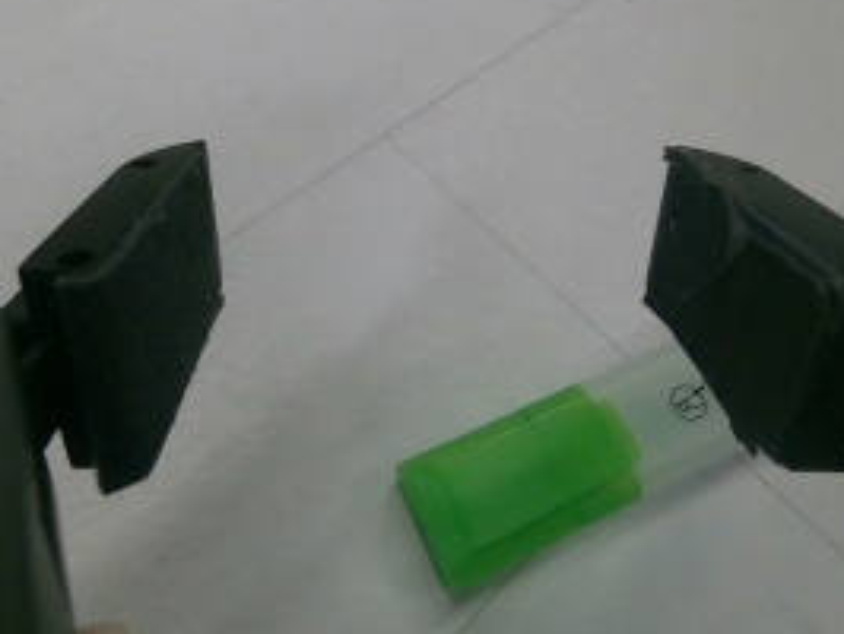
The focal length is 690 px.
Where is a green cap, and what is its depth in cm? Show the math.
Position in the image: (521, 480)
Endpoints: (419, 532), (630, 437)
Span in pixels = √((630 - 419)² + (532 - 437)²) = 231 px
Physical span ≈ 4.4 cm
Distance = focal length · physical span / span in pixels = 690 · 4.4 / 231 = 13.1 cm
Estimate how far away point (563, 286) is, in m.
0.159
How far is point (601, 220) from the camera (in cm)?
16.9
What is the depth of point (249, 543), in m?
0.130
